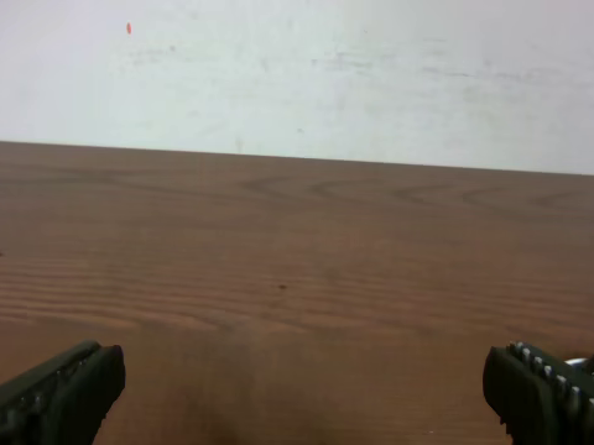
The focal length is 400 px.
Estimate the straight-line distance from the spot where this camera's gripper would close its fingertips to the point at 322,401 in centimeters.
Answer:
19.7

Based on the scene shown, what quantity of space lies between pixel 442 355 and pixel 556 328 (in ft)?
0.387

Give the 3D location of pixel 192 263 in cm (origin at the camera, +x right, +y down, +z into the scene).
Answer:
(-10.0, 4.0, 38.8)

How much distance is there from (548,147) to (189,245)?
560 mm

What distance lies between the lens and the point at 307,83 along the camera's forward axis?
0.564 metres

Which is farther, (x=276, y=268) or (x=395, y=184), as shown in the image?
(x=395, y=184)

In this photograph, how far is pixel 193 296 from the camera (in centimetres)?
35.1

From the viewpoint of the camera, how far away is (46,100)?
0.575 m

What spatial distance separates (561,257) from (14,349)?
0.519m

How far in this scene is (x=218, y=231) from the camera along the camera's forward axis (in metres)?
0.436

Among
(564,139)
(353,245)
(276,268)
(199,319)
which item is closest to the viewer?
(199,319)

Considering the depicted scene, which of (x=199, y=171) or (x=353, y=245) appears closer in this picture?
(x=353, y=245)

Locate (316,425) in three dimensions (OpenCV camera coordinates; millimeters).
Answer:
(12, 130, 256)

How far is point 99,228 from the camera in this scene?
0.430 m

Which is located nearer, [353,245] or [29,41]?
[353,245]

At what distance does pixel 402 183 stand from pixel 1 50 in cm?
57.3

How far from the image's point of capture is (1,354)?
0.946 feet

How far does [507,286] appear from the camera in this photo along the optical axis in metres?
0.387

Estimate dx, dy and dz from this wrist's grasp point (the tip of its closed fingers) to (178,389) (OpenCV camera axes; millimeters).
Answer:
(-81, 79, 177)

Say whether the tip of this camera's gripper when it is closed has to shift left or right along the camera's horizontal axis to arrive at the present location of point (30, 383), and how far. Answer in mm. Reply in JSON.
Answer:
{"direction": "left", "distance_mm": 48}

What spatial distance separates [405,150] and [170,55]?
36.4 cm

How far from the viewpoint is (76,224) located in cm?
43.4

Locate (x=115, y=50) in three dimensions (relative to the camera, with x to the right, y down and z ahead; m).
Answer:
(-0.243, -0.232, 0.542)

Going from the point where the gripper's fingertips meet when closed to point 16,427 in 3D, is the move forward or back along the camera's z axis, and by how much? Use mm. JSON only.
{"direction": "back", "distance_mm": 34}

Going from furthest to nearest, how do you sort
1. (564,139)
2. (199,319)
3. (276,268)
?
(564,139), (276,268), (199,319)

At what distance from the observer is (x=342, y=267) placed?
1.305ft

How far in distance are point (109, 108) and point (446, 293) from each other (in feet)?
1.685
